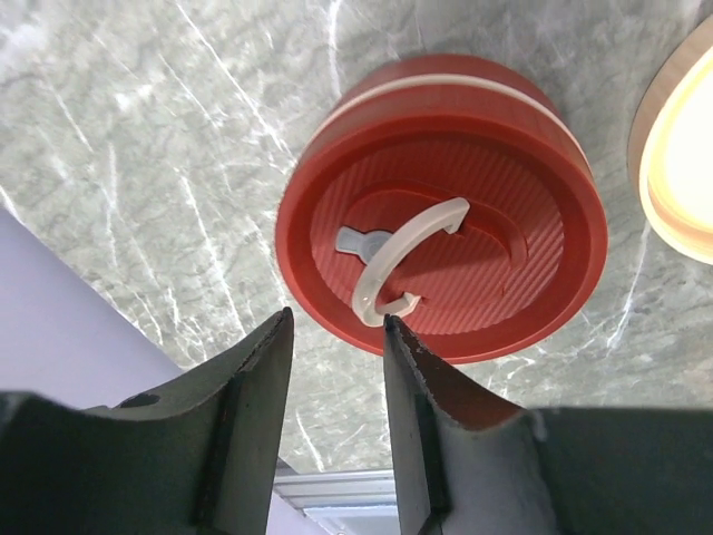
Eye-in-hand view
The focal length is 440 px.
Can you tell if the point at (627, 234) is more than 10cm away from the camera?
Options: Yes | No
Yes

Can you tell if the point at (471, 266) is more than 10cm away from the camera?
Options: No | Yes
Yes

Can you tell if the point at (33, 342) is more than 20cm away from the camera?
Options: Yes | No
Yes

Can you tell if the point at (56, 81) is more than 30cm away from the camera?
Options: No | Yes
No

Can you tell if the point at (702, 183) is more than 30cm away from the camera?
Options: Yes | No
No

Can you tell if the point at (509, 93) is more than 20cm away from the camera?
Options: Yes | No
No

Estimate the distance that separates the point at (171, 124) and the point at (509, 93).
Options: 5cm | 9cm | 16cm | 28cm
16cm

If I'm looking through this camera, how far away is the point at (171, 124)?
Options: 21cm | 31cm
21cm

